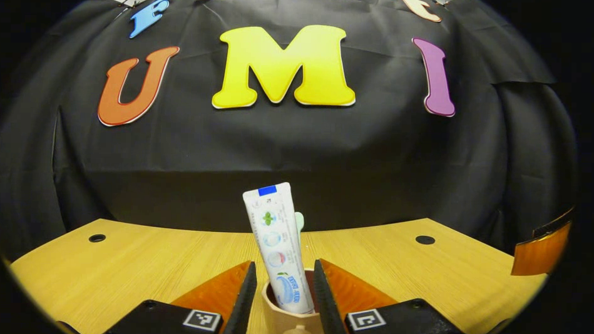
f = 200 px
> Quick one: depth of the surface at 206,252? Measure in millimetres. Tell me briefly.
Seen from the camera, the surface at 206,252 lies at a depth of 336 millimetres.
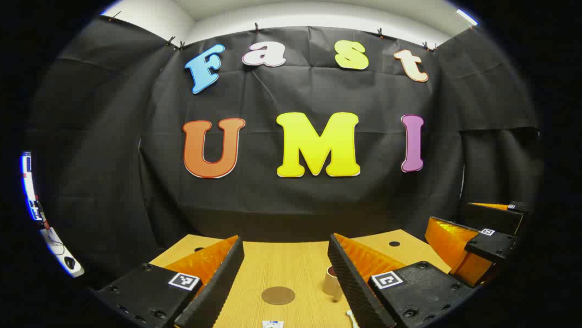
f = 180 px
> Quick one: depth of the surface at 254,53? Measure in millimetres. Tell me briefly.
Seen from the camera, the surface at 254,53 lies at a depth of 721 millimetres.
